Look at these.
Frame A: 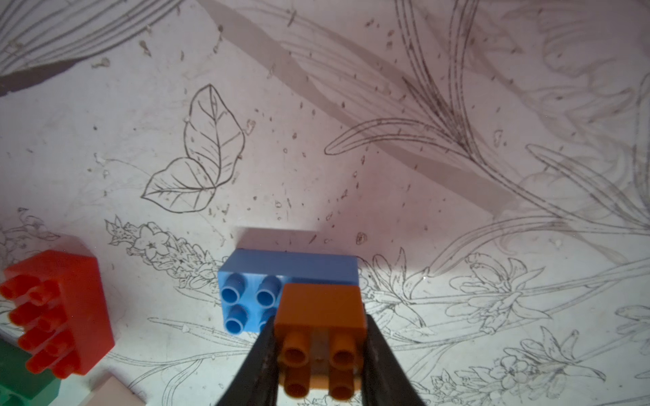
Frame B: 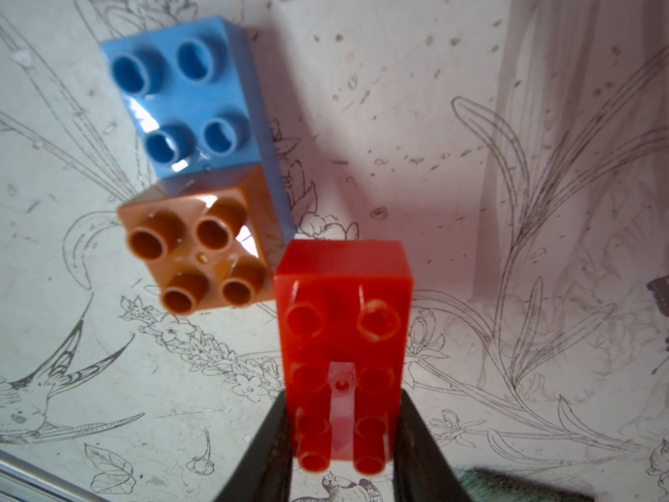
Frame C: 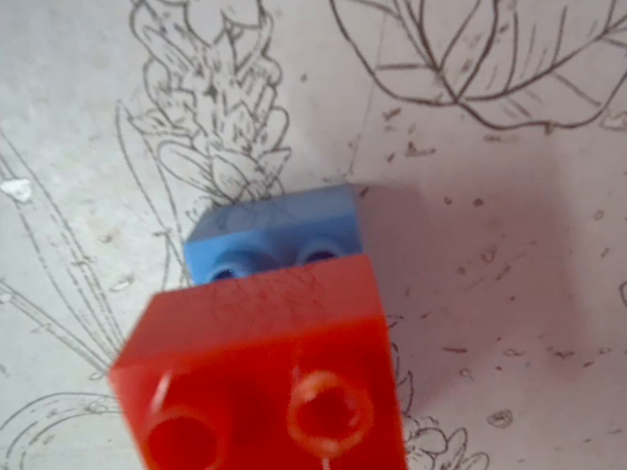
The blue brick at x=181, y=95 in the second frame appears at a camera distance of 7 cm.
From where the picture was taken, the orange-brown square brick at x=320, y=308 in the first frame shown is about 9 cm away.
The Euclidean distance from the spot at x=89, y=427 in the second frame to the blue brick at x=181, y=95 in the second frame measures 21 cm.
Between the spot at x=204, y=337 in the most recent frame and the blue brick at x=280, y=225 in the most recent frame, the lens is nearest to the spot at x=204, y=337 in the most recent frame.
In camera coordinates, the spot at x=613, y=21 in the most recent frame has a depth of 10 cm.
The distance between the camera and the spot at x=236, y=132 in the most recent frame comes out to 11 cm.
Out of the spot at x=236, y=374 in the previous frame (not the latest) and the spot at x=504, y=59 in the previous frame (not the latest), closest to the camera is the spot at x=504, y=59 in the previous frame (not the latest).
